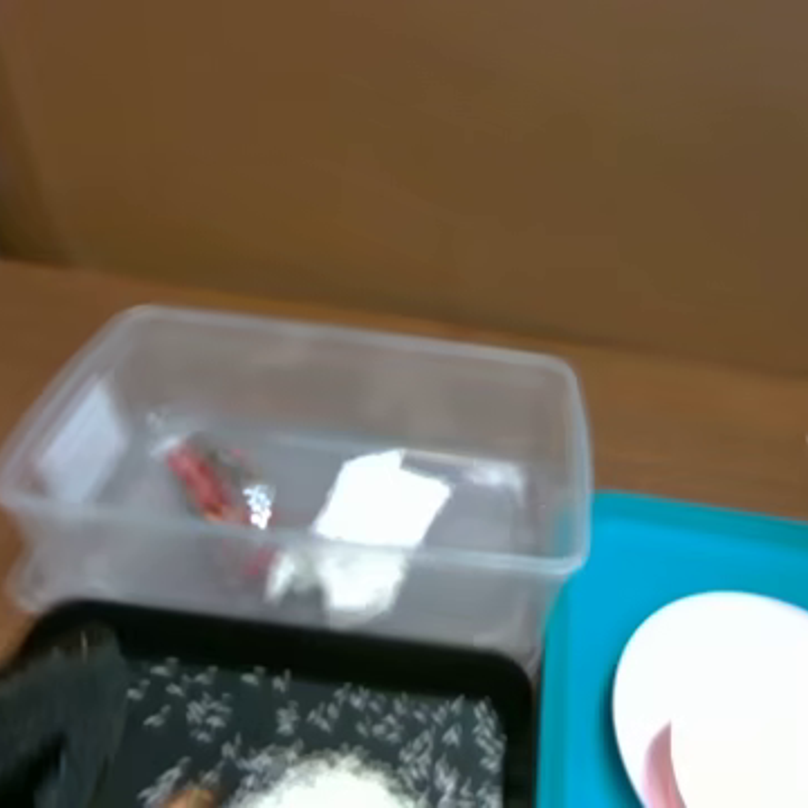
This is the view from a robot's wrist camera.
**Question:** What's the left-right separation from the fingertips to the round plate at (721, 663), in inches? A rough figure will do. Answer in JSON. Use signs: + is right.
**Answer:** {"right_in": 6}

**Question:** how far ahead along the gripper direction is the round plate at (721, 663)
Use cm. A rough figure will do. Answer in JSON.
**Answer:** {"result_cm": 26}

